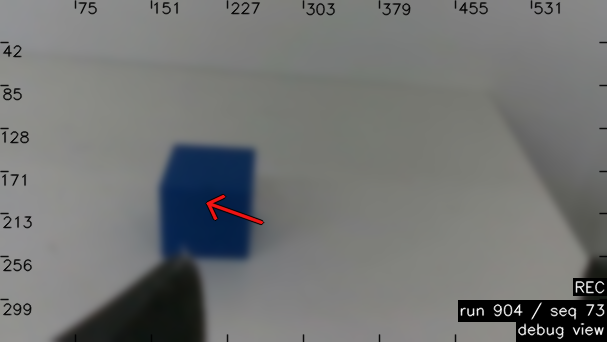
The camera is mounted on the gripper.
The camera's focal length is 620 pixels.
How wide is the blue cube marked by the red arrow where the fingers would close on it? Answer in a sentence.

The real width of the blue cube marked by the red arrow is roughly 5 centimetres.

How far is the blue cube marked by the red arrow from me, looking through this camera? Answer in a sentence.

The depth of the blue cube marked by the red arrow is 36 centimetres.

